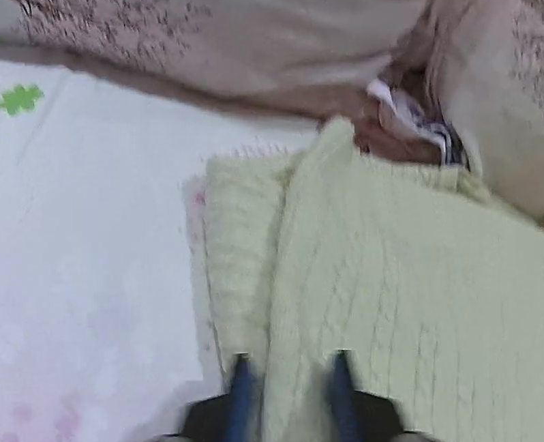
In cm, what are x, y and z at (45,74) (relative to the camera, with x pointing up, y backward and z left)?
(8.4, -20.2, 12.7)

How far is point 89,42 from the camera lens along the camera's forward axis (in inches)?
8.00

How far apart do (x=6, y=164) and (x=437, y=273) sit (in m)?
0.215

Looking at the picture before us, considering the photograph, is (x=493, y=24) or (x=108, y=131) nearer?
(x=108, y=131)

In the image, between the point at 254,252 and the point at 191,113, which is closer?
the point at 254,252

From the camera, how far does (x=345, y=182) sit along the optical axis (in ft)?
0.746

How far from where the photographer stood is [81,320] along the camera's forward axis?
0.131 metres

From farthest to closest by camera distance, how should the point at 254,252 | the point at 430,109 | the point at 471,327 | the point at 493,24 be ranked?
the point at 430,109 > the point at 493,24 > the point at 471,327 > the point at 254,252

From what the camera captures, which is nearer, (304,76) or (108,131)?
(108,131)

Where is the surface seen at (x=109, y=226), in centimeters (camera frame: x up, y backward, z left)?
(-0.1, -16.1, 6.5)

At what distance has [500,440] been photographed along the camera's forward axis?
0.471 feet

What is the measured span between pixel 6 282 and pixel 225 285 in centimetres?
8.1

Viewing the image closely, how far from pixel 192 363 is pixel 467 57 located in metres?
0.240

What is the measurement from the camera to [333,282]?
0.176 metres

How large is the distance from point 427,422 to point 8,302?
16.2 centimetres

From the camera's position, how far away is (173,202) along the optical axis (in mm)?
182

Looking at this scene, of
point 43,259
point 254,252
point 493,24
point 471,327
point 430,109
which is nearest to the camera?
point 43,259

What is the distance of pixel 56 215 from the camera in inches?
6.05

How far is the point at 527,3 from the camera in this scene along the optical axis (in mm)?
204

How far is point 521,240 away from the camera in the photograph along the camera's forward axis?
0.253 m

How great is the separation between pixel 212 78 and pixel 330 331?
14.9 centimetres

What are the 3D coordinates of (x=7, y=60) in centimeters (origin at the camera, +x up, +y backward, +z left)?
(9.8, -20.0, 15.6)

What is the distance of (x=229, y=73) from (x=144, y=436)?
181 millimetres
